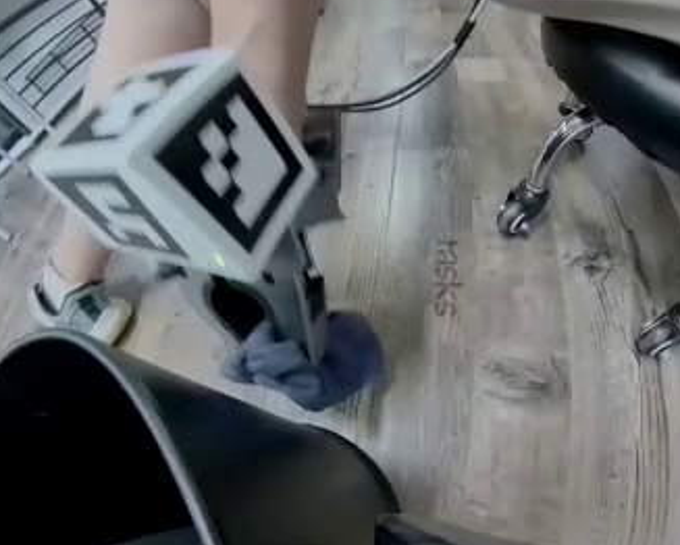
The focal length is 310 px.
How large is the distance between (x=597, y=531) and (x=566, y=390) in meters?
0.133

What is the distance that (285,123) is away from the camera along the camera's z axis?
128 millimetres

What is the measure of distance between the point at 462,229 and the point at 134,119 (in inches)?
14.08

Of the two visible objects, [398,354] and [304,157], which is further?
[398,354]

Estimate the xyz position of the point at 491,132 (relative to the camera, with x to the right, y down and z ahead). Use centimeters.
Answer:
(23.3, -22.8, 47.5)

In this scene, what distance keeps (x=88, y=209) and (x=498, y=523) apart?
1.135 feet

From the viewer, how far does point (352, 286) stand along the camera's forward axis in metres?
0.370

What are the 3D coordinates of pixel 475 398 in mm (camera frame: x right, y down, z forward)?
(129, 112, 264)

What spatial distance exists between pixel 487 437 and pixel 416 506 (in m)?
0.090

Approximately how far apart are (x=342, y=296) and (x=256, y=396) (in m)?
0.151

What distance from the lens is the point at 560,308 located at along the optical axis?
0.293 meters

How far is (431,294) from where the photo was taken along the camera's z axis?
13.34 inches

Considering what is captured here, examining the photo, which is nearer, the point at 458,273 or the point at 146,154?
the point at 146,154

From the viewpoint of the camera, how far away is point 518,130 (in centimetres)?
46.7

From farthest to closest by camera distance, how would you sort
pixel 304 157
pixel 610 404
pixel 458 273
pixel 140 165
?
pixel 458 273 → pixel 610 404 → pixel 304 157 → pixel 140 165

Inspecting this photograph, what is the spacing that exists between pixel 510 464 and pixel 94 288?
0.581 meters

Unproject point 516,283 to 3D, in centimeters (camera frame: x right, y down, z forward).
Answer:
(19.0, 0.5, 32.1)

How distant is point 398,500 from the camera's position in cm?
22.5

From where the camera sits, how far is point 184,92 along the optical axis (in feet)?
0.304

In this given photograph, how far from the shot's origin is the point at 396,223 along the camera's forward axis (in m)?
0.409

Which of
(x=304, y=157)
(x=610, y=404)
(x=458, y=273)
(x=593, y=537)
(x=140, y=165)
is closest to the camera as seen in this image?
(x=140, y=165)

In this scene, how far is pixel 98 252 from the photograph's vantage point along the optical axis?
1.312 ft

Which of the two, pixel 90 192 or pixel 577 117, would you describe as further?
pixel 577 117
